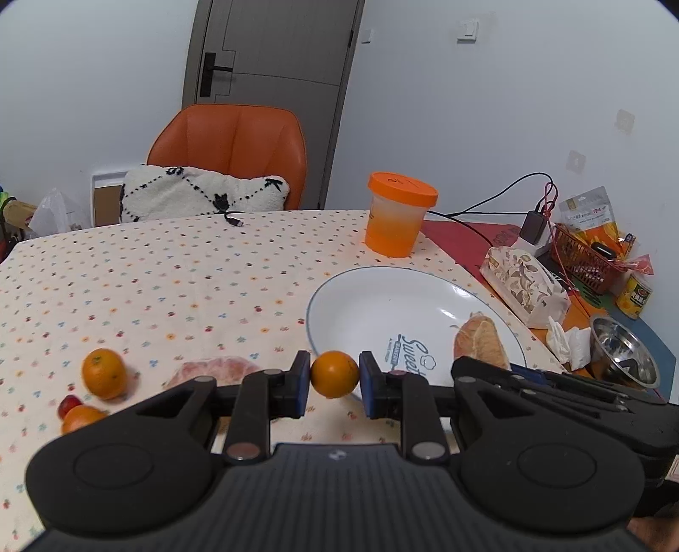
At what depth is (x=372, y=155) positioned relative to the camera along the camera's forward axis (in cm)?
144.7

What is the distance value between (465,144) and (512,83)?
0.965 feet

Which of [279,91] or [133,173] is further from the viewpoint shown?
[279,91]

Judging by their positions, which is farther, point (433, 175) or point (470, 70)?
point (433, 175)

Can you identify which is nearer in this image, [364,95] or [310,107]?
[364,95]

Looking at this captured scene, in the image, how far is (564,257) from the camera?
60.8 centimetres

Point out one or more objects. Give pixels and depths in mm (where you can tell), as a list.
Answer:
- tissue pack (524, 285): 371 mm
- orange-lidded tub (399, 217): 423 mm
- small red fruit (69, 404)
- red basket (582, 259): 561 mm
- orange chair (231, 149): 838 mm
- steel bowl (624, 357)

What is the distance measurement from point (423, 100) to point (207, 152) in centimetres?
85.3

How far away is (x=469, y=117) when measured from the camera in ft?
3.02

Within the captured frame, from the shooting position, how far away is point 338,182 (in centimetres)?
176.4

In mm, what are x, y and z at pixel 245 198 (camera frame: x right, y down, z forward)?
(-238, -221, 771)

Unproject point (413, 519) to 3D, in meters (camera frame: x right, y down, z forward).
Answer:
(0.013, 0.039, 0.041)

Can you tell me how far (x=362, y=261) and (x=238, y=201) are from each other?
486mm

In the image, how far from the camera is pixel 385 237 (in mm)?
445

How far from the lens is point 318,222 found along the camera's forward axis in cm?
51.8

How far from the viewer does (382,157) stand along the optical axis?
4.537 feet

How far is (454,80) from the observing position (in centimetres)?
93.0

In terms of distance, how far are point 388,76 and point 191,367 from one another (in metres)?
1.49
